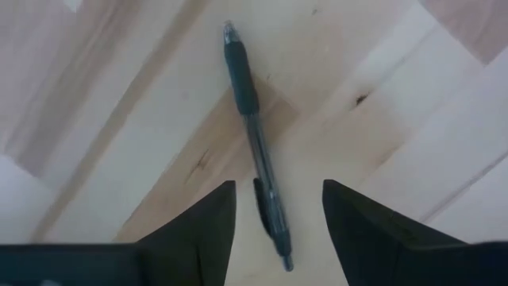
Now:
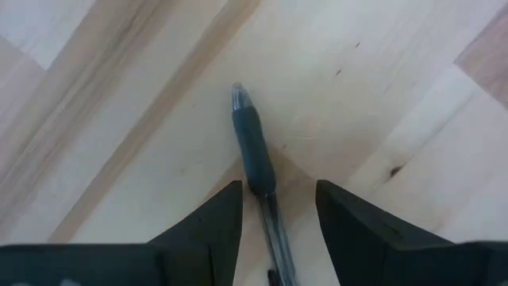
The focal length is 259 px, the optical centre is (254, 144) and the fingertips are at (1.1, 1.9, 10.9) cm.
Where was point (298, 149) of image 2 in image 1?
[279, 79]
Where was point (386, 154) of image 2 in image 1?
[354, 85]
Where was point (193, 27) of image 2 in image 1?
out of view
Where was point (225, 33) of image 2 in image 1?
out of view
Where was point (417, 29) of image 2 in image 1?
out of view
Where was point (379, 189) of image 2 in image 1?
[347, 114]
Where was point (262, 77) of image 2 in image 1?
[249, 16]
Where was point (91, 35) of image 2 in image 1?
out of view
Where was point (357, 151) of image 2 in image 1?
[329, 82]
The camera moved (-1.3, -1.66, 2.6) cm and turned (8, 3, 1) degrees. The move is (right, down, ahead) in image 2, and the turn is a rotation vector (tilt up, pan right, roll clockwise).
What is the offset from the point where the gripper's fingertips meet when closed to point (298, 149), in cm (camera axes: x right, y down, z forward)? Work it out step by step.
Match in image 1: (279, 79)
Lens distortion: small
With the camera's turn undone = (279, 79) rotated by (-8, -3, -1) degrees = (264, 116)
Disparity in x = 264 − 298 = -34 px
Pixels from centre = 264 − 254 = 10 px
Depth = (focal length × move right − pixels from centre × move ahead) ÷ disparity = (259 × (-1.3) − 10 × 2.6) ÷ (-34) = (-336.7 − 26) ÷ (-34) = -362.7 ÷ (-34) = 10.7 cm
Right of the camera = (x − centre x) × depth ÷ focal length = (298 − 254) × 10.7 ÷ 259 = 1.8 cm
Down from the camera = (y − centre y) × depth ÷ focal length = (149 − 144) × 10.7 ÷ 259 = 0.2 cm
From the fingertips = (right, down, depth) − fingertips = (1.8, 0.2, 10.7) − (1.1, 1.9, 10.9) = (0.7, -1.7, -0.2) cm
If I closed now, would that point be between the fingertips? maybe
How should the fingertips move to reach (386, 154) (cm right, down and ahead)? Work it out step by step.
Match in image 1: (354, 85)
Lens distortion: small
With the camera's turn undone = (354, 85) rotated by (-8, -3, -1) degrees = (336, 121)
Disparity in x = 336 − 386 = -50 px
Pixels from centre = 336 − 254 = 82 px
Depth = (focal length × move right − pixels from centre × move ahead) ÷ disparity = (259 × (-1.3) − 82 × 2.6) ÷ (-50) = (-336.7 − 213.2) ÷ (-50) = -549.9 ÷ (-50) = 11.0 cm
Right of the camera = (x − centre x) × depth ÷ focal length = (386 − 254) × 11.0 ÷ 259 = 5.6 cm
Down from the camera = (y − centre y) × depth ÷ focal length = (154 − 144) × 11.0 ÷ 259 = 0.4 cm
From the fingertips = (right, down, depth) − fingertips = (5.6, 0.4, 11.0) − (1.1, 1.9, 10.9) = (4.5, -1.5, 0.1) cm
If I closed now, would that point be between the fingertips? maybe
